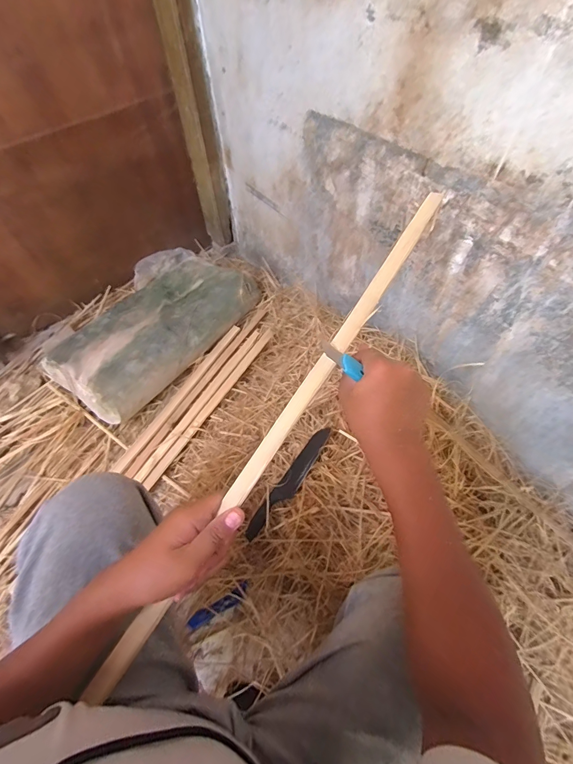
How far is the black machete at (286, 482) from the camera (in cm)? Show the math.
Edge pixels: (331, 430), (247, 539)
Actual span ≈ 30.8 cm
Apparent span = √((331 - 247)² + (539 - 430)²) = 138 px
Focal length ≈ 360 px
Depth = focal length · actual span / apparent span = 360 · 30.8 / 138 = 80.3 cm
